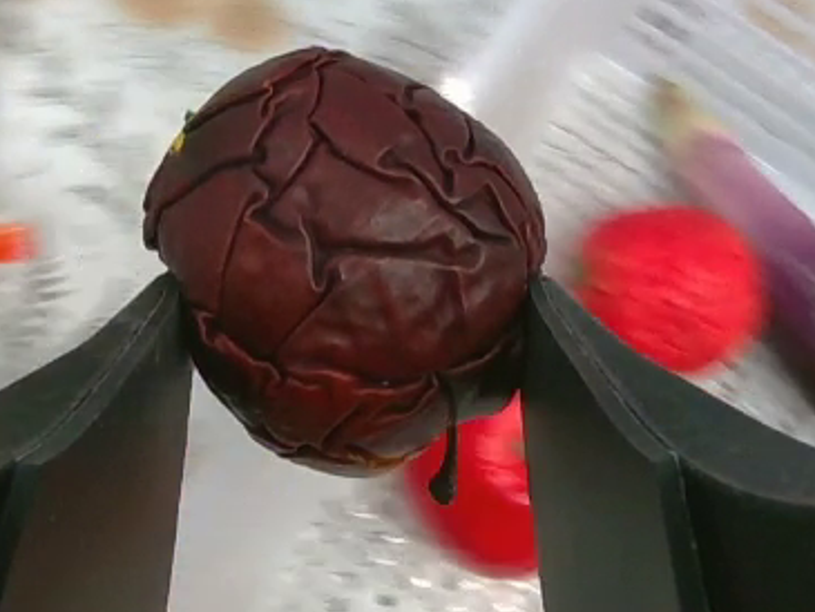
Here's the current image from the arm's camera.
If this photo were mirrored left-to-right, would the food at (347, 228) then appear to the left of the red apple at (485, 530)?
A: yes
B: no
B
If the red apple at (485, 530) slides right in the image, does the sideways gap between it and the food at (347, 228) get smaller?
A: yes
B: no
B
